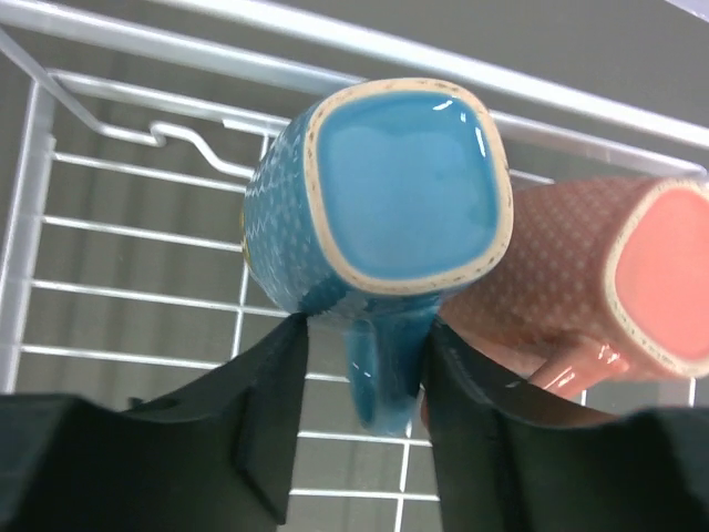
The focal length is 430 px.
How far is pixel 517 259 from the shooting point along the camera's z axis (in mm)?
138

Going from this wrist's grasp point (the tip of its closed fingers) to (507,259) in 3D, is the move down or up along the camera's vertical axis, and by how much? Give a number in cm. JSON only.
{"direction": "up", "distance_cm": 2.1}

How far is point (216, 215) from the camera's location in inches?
9.20

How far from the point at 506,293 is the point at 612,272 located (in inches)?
1.34

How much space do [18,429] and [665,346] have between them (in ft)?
0.45

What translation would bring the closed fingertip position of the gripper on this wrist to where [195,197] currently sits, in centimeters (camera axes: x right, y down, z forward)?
(-8.9, -5.6, 8.2)

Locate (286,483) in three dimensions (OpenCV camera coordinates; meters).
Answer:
(-0.019, 0.056, 0.112)

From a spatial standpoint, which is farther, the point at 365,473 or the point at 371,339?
the point at 365,473

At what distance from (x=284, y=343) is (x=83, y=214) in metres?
0.17

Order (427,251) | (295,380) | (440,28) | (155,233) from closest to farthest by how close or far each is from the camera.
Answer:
(427,251), (295,380), (155,233), (440,28)

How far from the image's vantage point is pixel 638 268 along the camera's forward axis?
11.5 cm

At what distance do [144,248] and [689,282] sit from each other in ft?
0.76

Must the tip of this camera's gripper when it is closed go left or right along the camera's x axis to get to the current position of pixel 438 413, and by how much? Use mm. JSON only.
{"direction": "right", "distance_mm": 19}

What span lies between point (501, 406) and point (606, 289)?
6.2 cm

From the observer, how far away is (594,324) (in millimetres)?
119

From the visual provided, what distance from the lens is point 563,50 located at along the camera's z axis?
283 mm

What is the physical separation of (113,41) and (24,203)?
0.266 ft

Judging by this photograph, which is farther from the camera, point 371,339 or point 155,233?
point 155,233

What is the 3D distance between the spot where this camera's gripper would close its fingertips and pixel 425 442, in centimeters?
14.1

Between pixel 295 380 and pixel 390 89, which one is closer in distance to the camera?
pixel 390 89

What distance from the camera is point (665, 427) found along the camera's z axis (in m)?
0.03

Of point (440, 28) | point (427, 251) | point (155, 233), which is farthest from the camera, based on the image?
point (440, 28)

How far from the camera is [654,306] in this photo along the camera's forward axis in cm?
11.6

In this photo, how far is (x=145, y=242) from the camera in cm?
22.6

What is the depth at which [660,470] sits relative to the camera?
0.03 meters

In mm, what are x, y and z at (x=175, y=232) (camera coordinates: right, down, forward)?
(-98, -18, 229)

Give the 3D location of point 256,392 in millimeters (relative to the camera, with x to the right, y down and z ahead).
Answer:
(-20, 24, 82)
